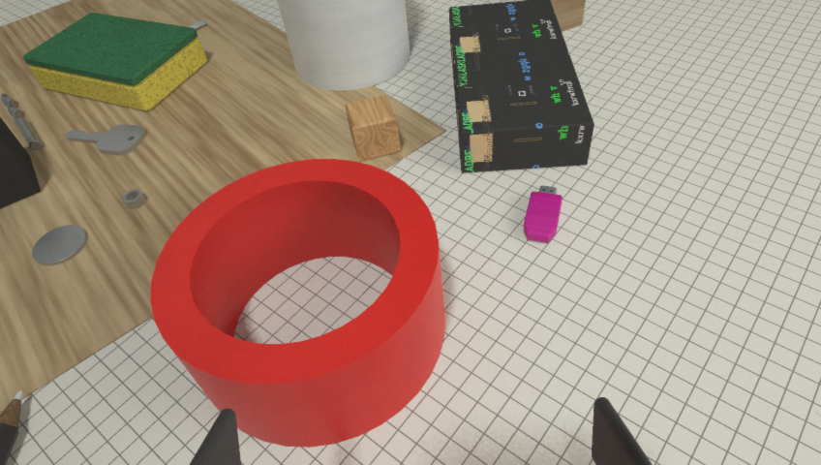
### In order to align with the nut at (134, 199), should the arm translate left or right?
Left, no doubt.

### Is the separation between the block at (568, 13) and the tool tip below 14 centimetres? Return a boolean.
False

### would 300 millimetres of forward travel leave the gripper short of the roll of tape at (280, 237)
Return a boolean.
False

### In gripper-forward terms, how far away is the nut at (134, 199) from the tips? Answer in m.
0.185 metres in the pointing direction.

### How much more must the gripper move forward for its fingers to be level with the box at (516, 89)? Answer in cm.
It's 19.6 centimetres.

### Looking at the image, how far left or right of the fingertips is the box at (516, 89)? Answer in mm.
About 56 millimetres to the right.

